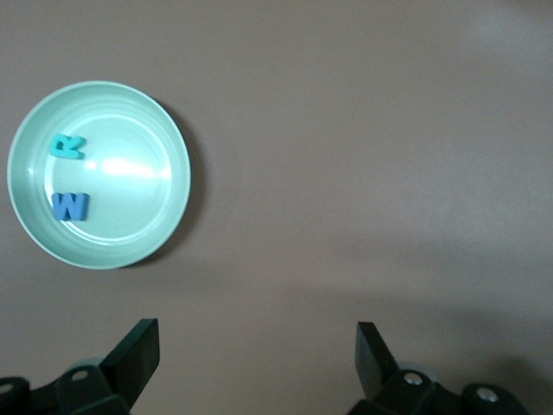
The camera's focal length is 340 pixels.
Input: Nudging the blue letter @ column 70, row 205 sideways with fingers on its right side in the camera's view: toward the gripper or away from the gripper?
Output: away from the gripper
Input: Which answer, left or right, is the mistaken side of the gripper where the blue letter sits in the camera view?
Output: right
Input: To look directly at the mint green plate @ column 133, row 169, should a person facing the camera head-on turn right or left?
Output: right
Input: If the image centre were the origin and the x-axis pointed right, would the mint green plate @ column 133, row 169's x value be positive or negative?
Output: negative
